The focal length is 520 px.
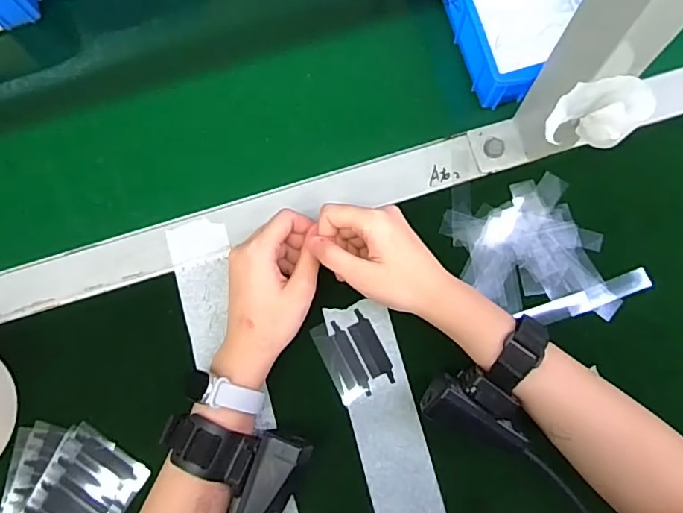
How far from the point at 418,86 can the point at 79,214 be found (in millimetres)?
320

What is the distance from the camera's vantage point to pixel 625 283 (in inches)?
16.42

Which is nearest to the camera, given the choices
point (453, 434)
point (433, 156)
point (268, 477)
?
point (268, 477)

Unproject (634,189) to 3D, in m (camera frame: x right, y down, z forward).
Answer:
(0.246, -0.056, 0.437)

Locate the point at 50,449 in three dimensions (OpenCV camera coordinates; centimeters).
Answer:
(-23.0, 15.2, 40.9)

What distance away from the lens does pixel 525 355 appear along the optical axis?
35.4 cm

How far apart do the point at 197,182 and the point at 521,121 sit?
28.5 centimetres

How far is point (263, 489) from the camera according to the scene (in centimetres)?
35.8

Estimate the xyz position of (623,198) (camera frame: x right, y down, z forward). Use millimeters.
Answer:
(236, -48, 435)

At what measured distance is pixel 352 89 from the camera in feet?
1.529

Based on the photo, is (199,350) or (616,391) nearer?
(616,391)

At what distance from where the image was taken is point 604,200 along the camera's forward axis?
43.7 centimetres

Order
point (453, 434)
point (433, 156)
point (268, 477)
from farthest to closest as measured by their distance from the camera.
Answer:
point (433, 156) → point (453, 434) → point (268, 477)

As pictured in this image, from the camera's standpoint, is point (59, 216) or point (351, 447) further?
point (59, 216)

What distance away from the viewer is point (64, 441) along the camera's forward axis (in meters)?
0.407

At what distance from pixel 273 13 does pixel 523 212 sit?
0.284 metres

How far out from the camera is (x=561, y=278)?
41.9cm

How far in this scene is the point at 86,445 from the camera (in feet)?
1.336

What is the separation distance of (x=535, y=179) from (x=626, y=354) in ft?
0.515

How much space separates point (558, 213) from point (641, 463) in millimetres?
196

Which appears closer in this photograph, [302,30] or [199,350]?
[199,350]

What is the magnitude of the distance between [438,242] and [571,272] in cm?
10.9

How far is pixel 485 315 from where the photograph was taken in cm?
36.9
